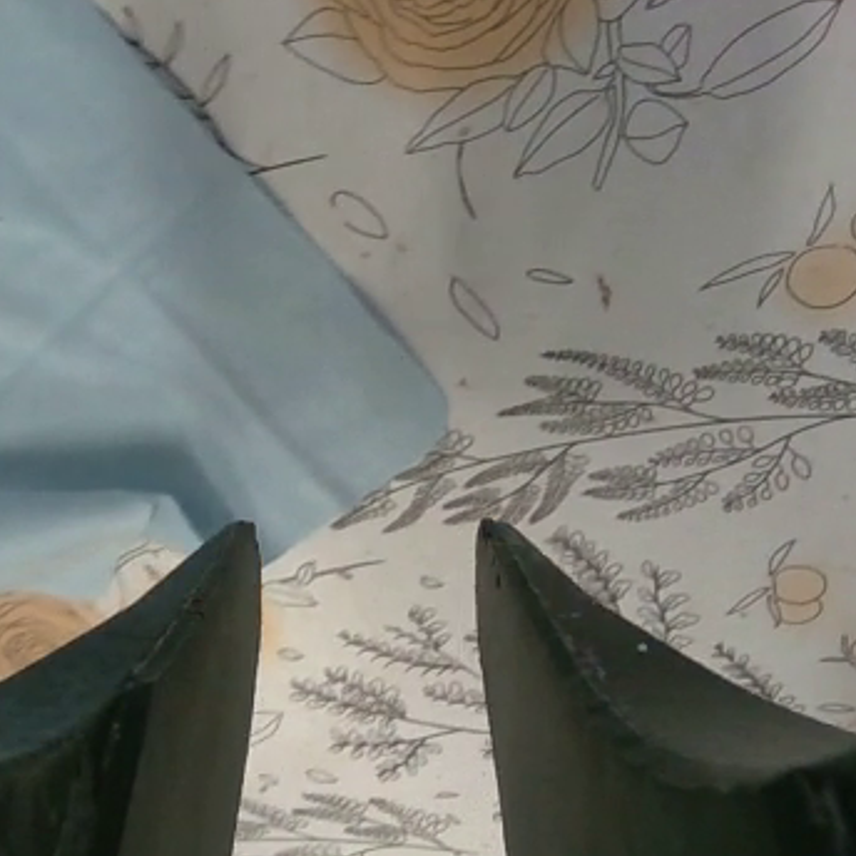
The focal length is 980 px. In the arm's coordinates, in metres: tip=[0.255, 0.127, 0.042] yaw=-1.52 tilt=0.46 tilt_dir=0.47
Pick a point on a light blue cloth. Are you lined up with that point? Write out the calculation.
Light blue cloth: pixel (6, 334)
Spot straight below the gripper: (401, 448)
Offset right in the image ≈ -0.075 m
Offset up in the image ≈ 0.019 m
Image right, in the arm's axes = (cos(yaw), sin(yaw)) = (cos(-1.52), sin(-1.52)) = (0.051, -0.999)
Image up, in the arm's axes = (-sin(yaw), cos(yaw)) = (0.999, 0.051)
Move = offset right * image right + offset up * image up = -0.075 * (0.051, -0.999) + 0.019 * (0.999, 0.051) = (0.015, 0.076) m
Goal = tip + move = (0.255, 0.127) + (0.015, 0.076) = (0.270, 0.203) m
Length of the move = sqrt(0.015^2 + 0.076^2) = 0.077 m
Lined up (within 0.02 m)? 0.077 >= 0.02, so no
